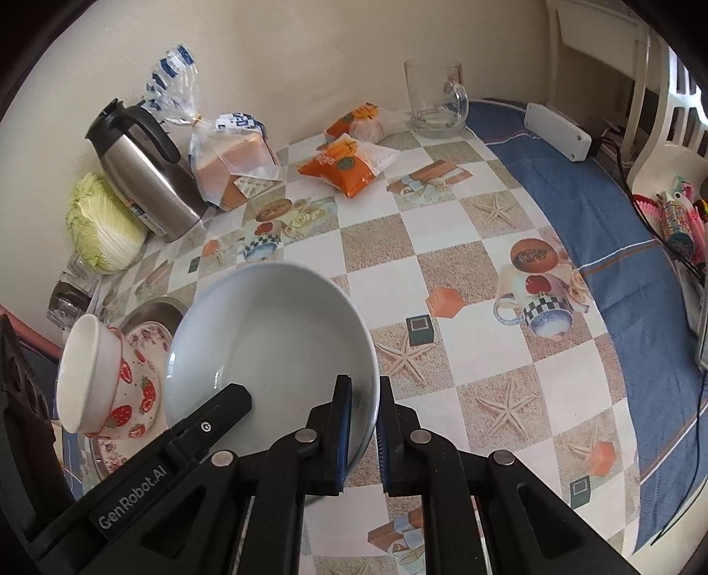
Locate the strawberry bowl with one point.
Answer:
(106, 380)

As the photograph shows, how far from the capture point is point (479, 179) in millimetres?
272

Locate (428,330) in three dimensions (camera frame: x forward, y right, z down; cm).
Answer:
(21.4, 5.6, 1.5)

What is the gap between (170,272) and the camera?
34.4cm

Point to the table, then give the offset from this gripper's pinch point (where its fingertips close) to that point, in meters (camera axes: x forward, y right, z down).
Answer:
(443, 274), offset (0.103, 0.074, -0.070)

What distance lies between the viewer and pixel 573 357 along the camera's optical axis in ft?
0.557

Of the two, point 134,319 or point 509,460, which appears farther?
point 134,319

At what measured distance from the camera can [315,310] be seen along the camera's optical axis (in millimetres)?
139

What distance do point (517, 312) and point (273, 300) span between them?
0.188m

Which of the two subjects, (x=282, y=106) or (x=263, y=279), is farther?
(x=282, y=106)

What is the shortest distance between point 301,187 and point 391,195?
133 mm

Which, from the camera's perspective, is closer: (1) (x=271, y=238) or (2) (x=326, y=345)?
(2) (x=326, y=345)

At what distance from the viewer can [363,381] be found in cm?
11.0

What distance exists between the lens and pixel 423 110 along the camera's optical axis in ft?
1.079

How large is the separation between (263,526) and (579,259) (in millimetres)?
303

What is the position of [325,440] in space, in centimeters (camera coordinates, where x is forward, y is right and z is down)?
(7.7, -1.0, 3.9)

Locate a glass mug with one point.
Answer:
(435,99)

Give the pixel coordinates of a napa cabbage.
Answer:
[104, 223]

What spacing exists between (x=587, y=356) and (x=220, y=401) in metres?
0.267

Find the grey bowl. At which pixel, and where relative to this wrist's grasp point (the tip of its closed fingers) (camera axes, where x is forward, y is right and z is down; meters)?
(269,336), offset (0.022, -0.053, -0.022)

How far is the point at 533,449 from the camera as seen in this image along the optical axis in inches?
6.01

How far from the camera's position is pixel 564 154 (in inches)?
10.29

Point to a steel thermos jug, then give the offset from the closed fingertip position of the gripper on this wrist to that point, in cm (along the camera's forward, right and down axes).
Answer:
[145,173], offset (14.9, -32.7, -24.9)
